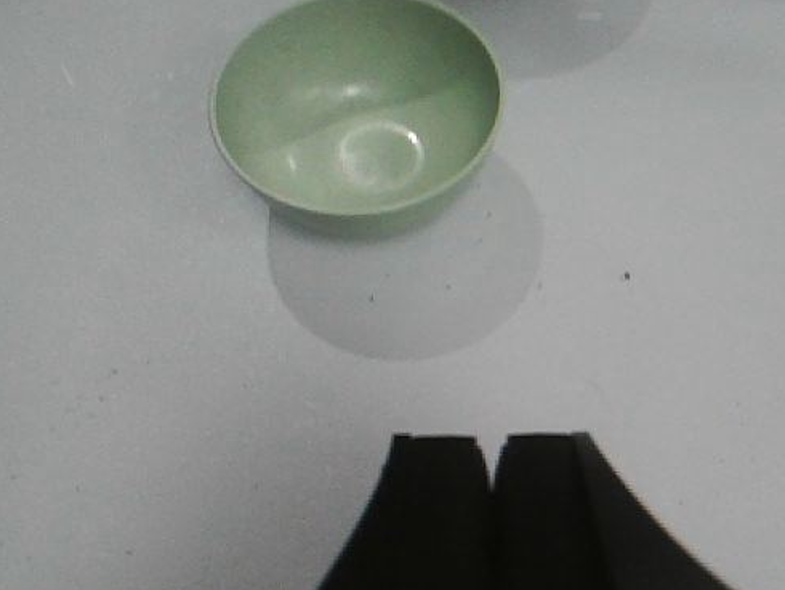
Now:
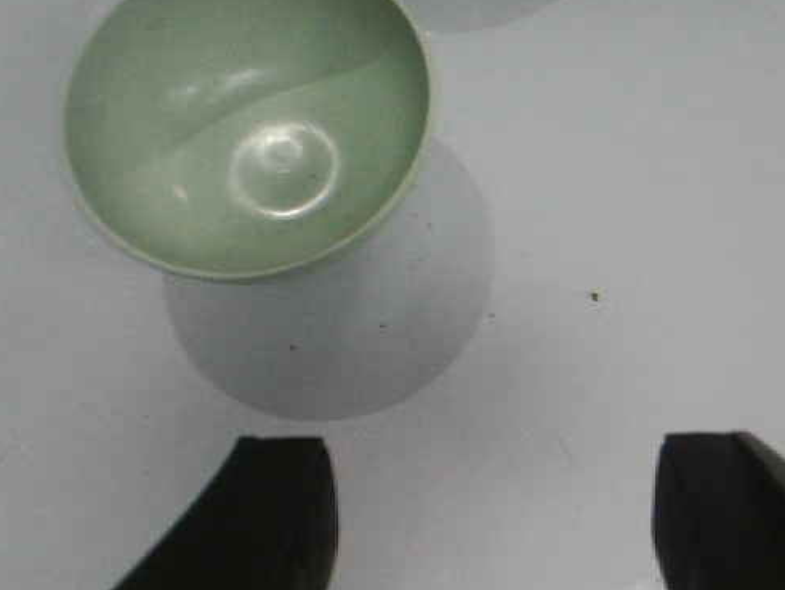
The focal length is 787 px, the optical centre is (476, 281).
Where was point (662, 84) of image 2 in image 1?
[687, 121]
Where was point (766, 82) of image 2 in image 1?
[774, 125]
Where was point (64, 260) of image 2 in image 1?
[191, 221]
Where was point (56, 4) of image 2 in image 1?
[202, 37]
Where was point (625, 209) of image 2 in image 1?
[654, 212]
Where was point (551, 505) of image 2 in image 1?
hidden
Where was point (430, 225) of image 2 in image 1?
[490, 214]
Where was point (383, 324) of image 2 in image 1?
[448, 287]
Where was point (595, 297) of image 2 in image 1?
[627, 277]
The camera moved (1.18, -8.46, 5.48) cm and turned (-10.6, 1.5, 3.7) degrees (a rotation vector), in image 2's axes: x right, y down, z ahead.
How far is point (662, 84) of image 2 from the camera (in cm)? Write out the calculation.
Same point in image 1: (687, 121)
Lens distortion: small
Without the rotation = (687, 121) rotated by (10.6, -1.5, -3.7) degrees = (661, -50)
Shift in y = -50 - 84 = -134 px
Pixels from centre = -50 - 281 = -331 px
Depth = (focal length × move down - pixels from centre × move ahead) / shift = (787 × (-8.46) - (-331) × 5.48) / (-134) = (-6658.02 - (-1813.88)) / (-134) = -4844.14 / (-134) = 36.2 cm
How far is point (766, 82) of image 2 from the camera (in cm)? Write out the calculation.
Same point in image 1: (774, 125)
Lens distortion: small
Without the rotation = (774, 125) rotated by (10.6, -1.5, -3.7) degrees = (751, -51)
Shift in y = -51 - 82 = -133 px
Pixels from centre = -51 - 281 = -332 px
Depth = (focal length × move down - pixels from centre × move ahead) / shift = (787 × (-8.46) - (-332) × 5.48) / (-133) = (-6658.02 - (-1819.36)) / (-133) = -4838.66 / (-133) = 36.4 cm
